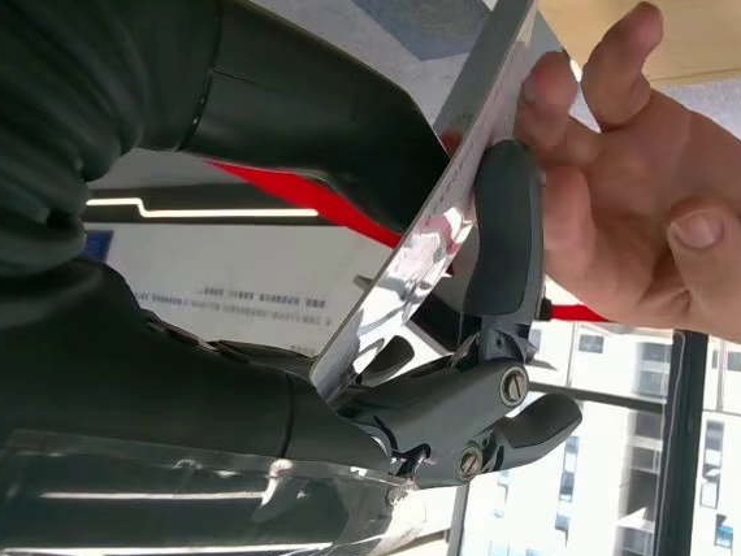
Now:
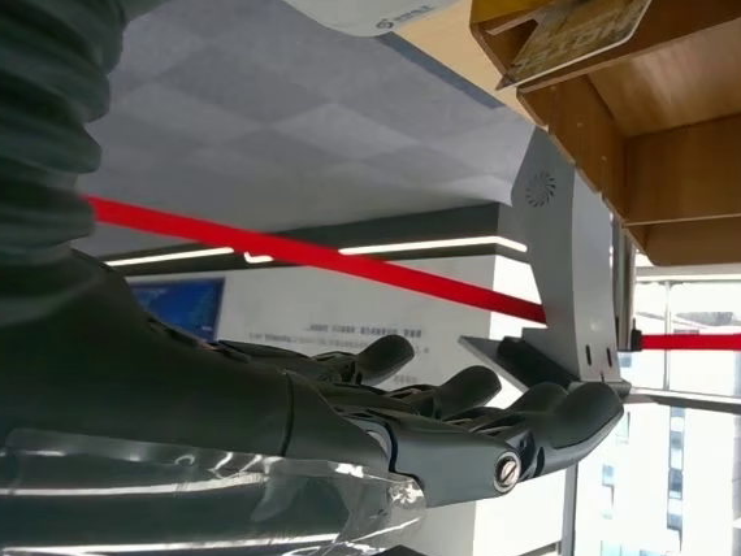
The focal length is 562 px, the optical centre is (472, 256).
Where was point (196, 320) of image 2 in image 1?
hidden
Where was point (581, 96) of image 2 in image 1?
out of view
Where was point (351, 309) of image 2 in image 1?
[251, 276]
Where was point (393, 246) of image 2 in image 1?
[305, 213]
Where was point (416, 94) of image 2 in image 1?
[346, 35]
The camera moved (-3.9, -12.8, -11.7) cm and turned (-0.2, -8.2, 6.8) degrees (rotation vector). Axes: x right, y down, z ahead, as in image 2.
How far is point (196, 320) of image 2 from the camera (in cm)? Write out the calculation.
In image 1: hidden, so can't triangulate
Depth ≈ 524.9 cm
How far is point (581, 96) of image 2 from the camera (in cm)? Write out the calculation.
In image 1: out of view, so can't triangulate
Depth ≈ 28.4 cm
